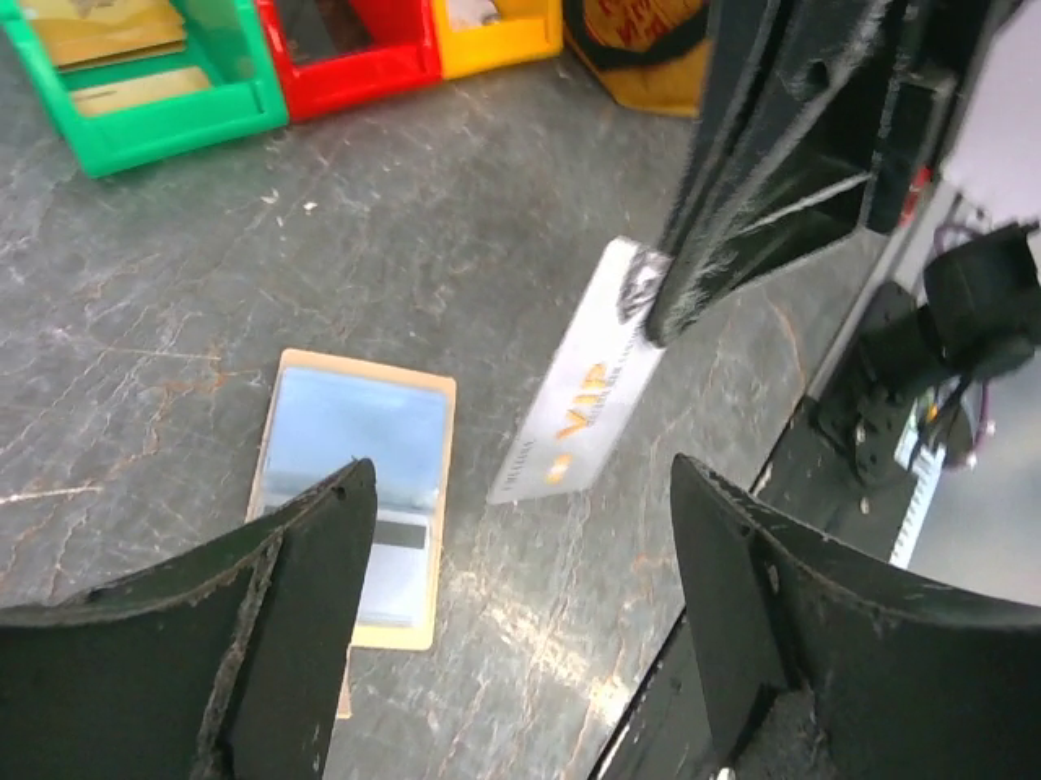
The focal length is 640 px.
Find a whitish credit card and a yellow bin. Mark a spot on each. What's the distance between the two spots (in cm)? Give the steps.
Whitish credit card: at (605, 361), depth ≈ 19.2 cm
Yellow bin: at (529, 31), depth ≈ 49.7 cm
Difference across the image ≈ 27.5 cm
Depth difference = 49.7 - 19.2 = 30.5 cm
Straight-line distance = √(difference across the image² + depth difference²) = √(27.5² + 30.5²) = 41.1 cm
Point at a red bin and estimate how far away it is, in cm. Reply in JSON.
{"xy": [396, 57], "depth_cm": 43.5}
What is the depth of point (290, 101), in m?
0.402
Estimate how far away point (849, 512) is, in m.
0.463
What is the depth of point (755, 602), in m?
0.093
